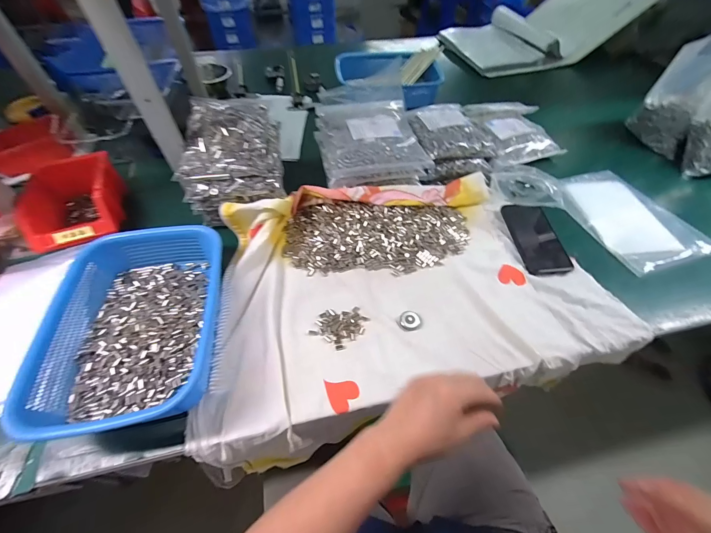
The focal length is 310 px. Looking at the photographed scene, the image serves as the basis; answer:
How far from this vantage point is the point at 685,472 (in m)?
1.161

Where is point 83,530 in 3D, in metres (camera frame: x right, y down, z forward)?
(-0.748, 0.728, 0.852)

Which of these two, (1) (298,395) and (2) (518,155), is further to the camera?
(2) (518,155)

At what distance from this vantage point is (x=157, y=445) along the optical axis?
45.8cm

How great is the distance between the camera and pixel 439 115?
2.132 ft

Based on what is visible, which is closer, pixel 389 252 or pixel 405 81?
pixel 389 252

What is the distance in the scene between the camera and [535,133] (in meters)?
0.729

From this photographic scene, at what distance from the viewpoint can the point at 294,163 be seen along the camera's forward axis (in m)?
0.730

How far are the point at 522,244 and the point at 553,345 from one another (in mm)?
197

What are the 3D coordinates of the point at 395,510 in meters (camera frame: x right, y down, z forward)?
(0.068, 0.412, 0.523)

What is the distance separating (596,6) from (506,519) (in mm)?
1556

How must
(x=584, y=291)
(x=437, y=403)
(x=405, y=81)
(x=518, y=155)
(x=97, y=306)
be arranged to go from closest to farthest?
1. (x=437, y=403)
2. (x=97, y=306)
3. (x=584, y=291)
4. (x=518, y=155)
5. (x=405, y=81)

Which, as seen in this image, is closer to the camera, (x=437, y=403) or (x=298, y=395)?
(x=437, y=403)

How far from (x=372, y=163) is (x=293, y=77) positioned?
57.9 centimetres

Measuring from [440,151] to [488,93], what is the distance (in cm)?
68.9

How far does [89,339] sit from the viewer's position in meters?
0.434

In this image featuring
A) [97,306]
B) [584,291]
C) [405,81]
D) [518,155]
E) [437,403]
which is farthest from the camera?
[405,81]

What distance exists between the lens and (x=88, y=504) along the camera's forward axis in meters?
0.869

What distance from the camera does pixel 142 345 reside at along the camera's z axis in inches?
16.85

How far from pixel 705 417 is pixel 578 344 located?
1.240m

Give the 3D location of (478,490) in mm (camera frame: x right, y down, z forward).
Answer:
(183, 332, 459)

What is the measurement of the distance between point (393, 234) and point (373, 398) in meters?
0.290

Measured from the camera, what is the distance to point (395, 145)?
0.590 metres
